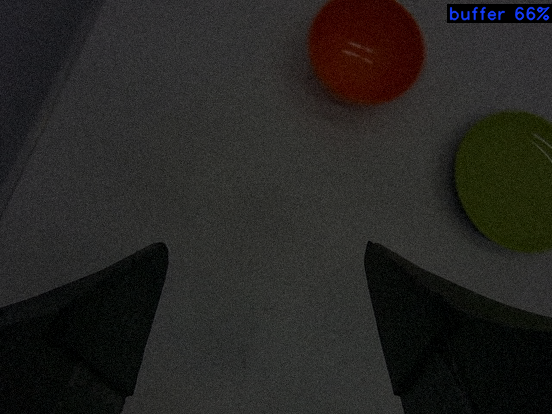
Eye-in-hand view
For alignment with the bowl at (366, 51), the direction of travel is right.
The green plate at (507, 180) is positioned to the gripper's right.
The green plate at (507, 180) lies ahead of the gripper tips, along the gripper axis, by 18.0 centimeters.
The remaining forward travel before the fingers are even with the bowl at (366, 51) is 26.9 centimeters.
